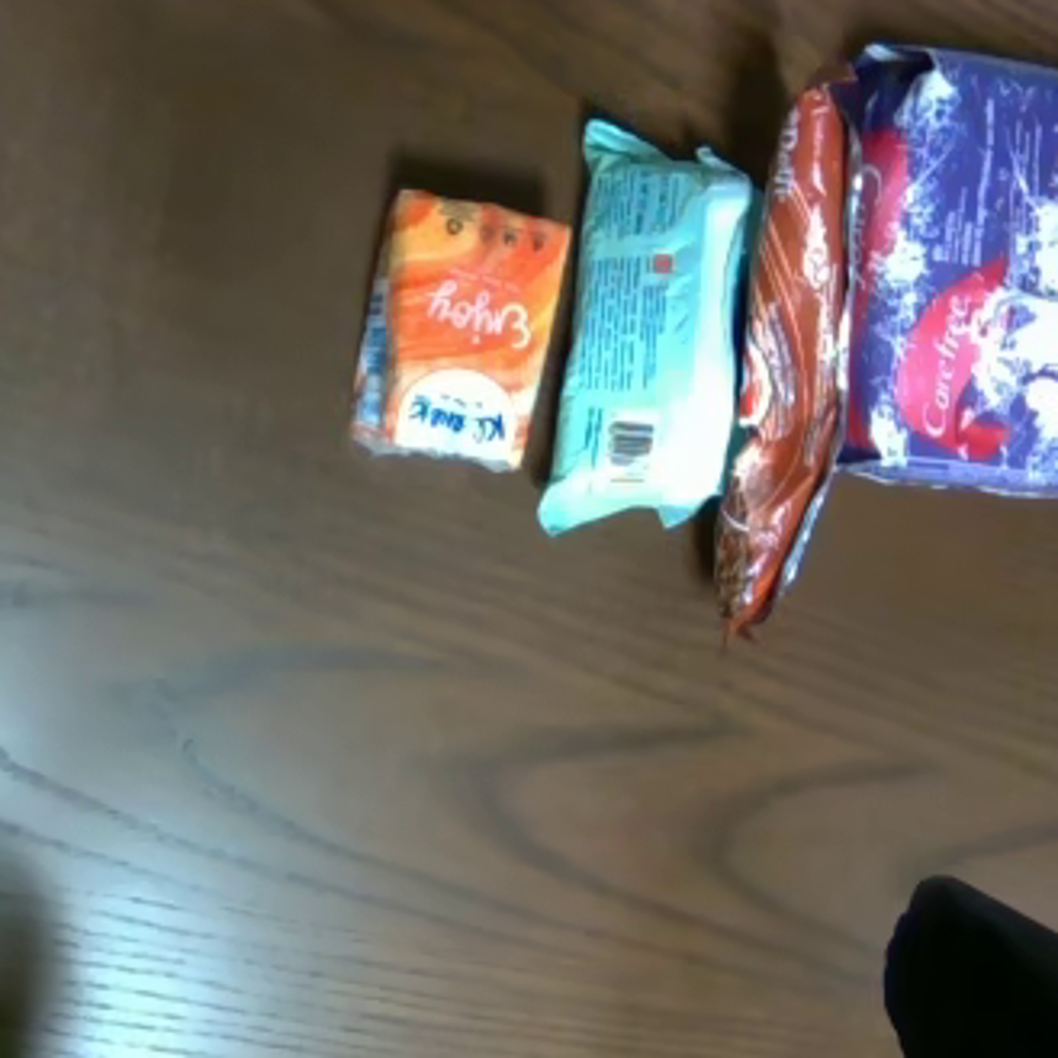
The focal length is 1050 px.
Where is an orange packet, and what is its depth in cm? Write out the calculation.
Position in the image: (467, 278)
Opposite edges: (434, 453), (483, 204)
Apparent span = sqrt((483 - 434)^2 + (453 - 204)^2) = 254 px
Physical span: about 7.4 cm
Distance = focal length * physical span / apparent span = 1050 * 7.4 / 254 = 30.6 cm
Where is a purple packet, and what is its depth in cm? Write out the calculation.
Position in the image: (1033, 191)
Opposite edges: (979, 487), (1038, 70)
Apparent span = sqrt((1038 - 979)^2 + (487 - 70)^2) = 421 px
Physical span: about 12.6 cm
Distance = focal length * physical span / apparent span = 1050 * 12.6 / 421 = 31.4 cm
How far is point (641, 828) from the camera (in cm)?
38.2
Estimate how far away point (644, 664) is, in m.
0.372
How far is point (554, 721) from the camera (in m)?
0.368
